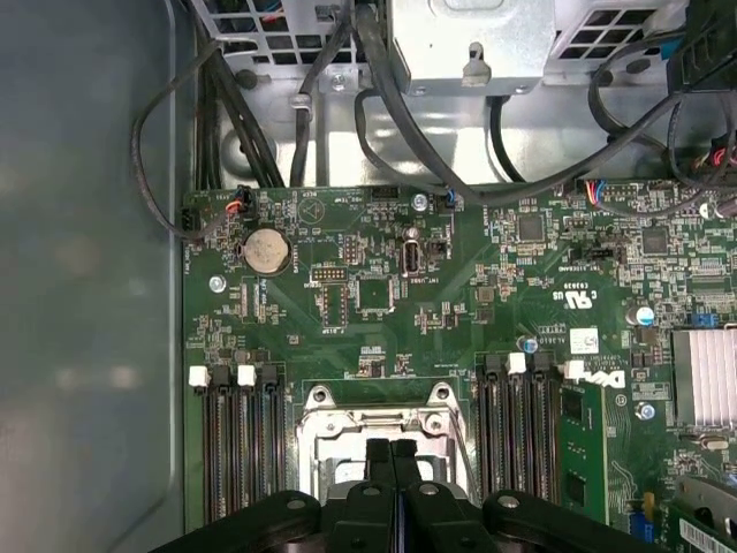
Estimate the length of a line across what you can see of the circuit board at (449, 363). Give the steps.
True size ≈ 22.5 cm
Edges: (185, 362), (673, 365)
Apparent size = √((673 − 185)² + (365 − 362)²) = 488 px
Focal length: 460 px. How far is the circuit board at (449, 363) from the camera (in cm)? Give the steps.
Depth = focal length × true size ÷ apparent size = 460 × 22.5 ÷ 488 = 21.2 cm
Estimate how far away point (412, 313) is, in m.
0.21
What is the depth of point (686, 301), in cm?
21.0
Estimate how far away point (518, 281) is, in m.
0.21
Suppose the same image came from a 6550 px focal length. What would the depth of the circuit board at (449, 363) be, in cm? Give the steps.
Depth = focal length × true size ÷ apparent size = 6550 × 22.5 ÷ 488 = 302.0 cm
